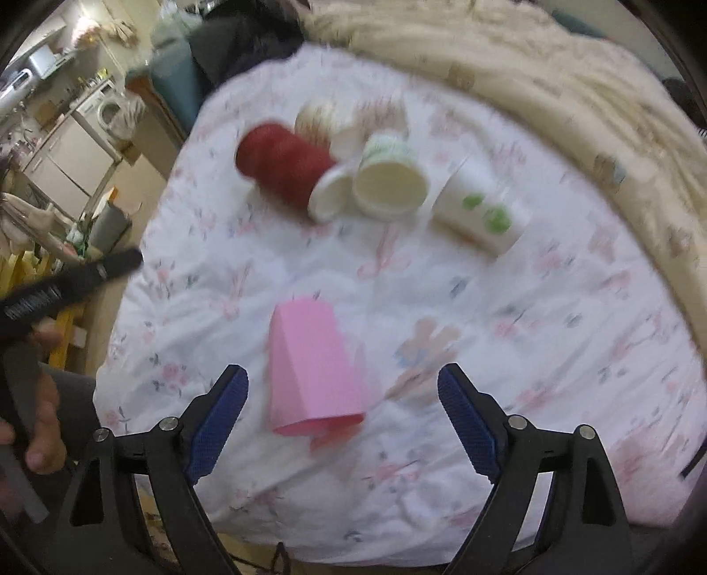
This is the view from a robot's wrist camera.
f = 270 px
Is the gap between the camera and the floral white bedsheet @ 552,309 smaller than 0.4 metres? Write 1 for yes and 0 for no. 1
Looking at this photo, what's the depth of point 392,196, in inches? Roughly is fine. around 10 inches
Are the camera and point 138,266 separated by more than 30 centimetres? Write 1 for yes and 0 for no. 0
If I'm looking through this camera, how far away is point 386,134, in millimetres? around 258 millimetres
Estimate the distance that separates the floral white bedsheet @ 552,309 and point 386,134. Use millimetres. around 247 millimetres
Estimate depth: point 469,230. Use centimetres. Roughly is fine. around 23 centimetres
